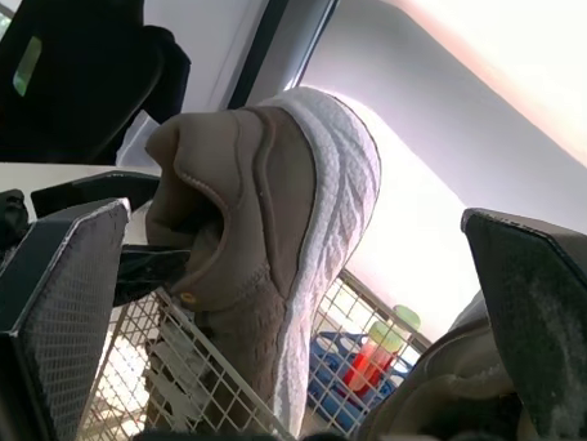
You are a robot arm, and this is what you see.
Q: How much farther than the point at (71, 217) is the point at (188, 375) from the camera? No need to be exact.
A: 21 cm
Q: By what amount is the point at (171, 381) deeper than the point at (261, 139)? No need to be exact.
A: 5 cm
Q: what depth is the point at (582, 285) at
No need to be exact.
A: 7 cm
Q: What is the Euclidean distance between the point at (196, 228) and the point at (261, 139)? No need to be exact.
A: 7 cm
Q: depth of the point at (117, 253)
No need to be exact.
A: 10 cm
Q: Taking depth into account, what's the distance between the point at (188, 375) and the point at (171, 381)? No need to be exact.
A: 2 cm
